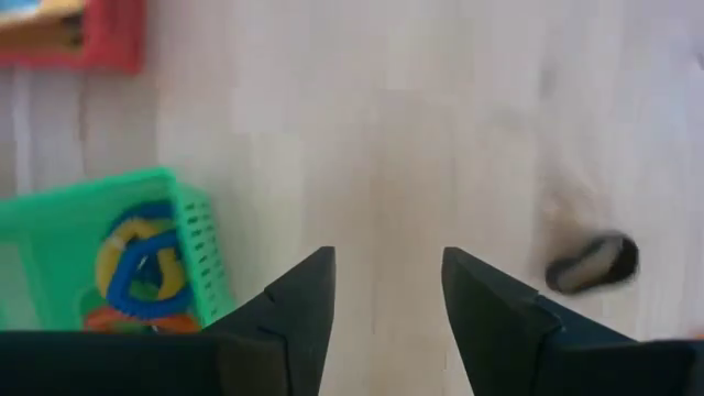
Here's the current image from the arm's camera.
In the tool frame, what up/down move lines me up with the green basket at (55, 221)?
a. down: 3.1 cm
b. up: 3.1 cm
a
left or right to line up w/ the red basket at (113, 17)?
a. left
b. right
a
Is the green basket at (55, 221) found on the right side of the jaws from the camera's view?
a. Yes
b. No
b
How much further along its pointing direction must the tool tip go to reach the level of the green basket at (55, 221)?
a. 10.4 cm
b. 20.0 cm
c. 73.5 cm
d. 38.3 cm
a
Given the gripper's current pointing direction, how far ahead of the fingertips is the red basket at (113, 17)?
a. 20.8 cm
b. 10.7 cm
b
